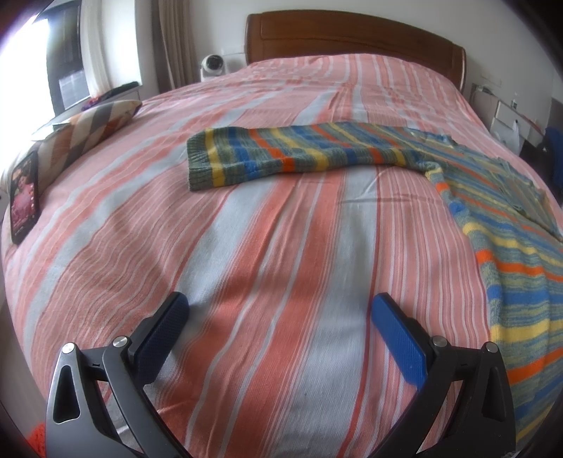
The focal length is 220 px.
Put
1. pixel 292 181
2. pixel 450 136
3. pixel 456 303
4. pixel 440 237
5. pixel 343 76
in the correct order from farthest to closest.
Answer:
pixel 343 76, pixel 450 136, pixel 292 181, pixel 440 237, pixel 456 303

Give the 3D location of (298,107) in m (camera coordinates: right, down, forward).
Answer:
(0.032, -0.212, 0.325)

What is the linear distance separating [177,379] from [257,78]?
96.5 cm

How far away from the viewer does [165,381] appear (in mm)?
67

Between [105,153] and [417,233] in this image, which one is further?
[105,153]

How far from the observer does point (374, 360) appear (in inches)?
2.95

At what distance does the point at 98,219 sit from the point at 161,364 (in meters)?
0.139

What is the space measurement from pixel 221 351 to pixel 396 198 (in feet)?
0.510

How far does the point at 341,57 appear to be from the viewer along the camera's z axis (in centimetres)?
109.7

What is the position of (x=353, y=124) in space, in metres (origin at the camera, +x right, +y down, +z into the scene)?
(0.105, -0.153, 0.269)

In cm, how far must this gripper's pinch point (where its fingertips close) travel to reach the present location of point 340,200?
7.4

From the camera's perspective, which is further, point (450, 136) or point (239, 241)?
point (450, 136)

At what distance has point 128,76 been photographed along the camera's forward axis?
1.352 meters

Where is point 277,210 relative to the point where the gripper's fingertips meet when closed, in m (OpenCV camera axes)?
(-0.001, -0.049, 0.010)

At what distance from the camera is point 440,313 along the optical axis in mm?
85

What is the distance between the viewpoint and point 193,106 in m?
0.385

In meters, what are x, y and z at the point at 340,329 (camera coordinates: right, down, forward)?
(0.027, 0.042, 0.087)

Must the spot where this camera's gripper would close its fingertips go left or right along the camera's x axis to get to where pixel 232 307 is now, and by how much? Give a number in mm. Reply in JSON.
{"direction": "left", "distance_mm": 22}

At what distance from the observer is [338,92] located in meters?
0.498

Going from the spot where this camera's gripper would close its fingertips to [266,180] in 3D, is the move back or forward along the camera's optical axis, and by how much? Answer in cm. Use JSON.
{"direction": "forward", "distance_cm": 3.6}

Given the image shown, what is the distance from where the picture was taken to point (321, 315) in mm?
92

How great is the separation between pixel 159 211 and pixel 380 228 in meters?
0.153

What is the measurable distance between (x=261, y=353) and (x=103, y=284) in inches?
3.95

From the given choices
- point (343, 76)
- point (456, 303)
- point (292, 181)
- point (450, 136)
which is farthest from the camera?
point (343, 76)

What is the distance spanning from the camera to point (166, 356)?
7.0 cm

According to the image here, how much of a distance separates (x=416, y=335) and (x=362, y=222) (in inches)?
3.24
